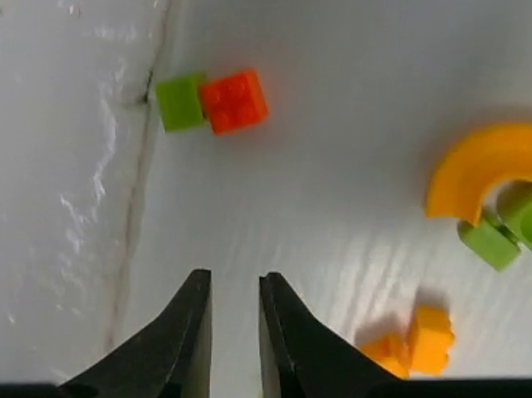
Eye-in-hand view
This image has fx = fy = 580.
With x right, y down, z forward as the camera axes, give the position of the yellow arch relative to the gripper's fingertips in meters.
(0.075, -0.035, 0.019)
